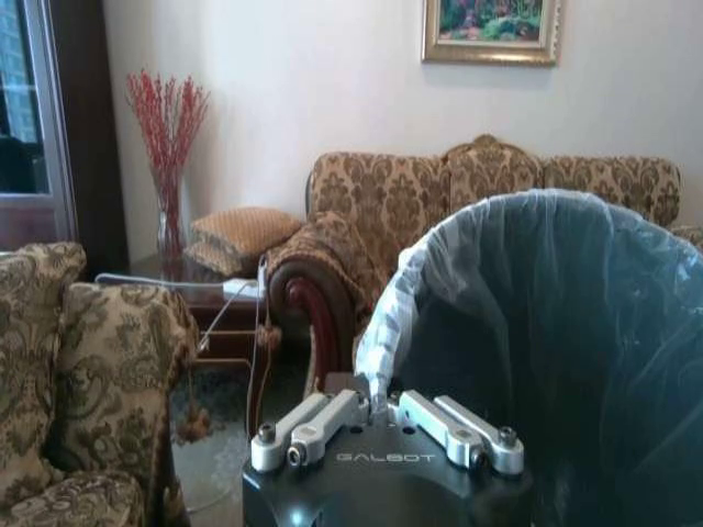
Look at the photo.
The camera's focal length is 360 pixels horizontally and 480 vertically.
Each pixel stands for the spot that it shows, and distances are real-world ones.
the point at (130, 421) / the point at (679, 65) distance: 10 feet
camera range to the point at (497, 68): 7 feet
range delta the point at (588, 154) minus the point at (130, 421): 5 feet
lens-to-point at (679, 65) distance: 7 feet
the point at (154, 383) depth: 3 feet
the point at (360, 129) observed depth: 7 feet
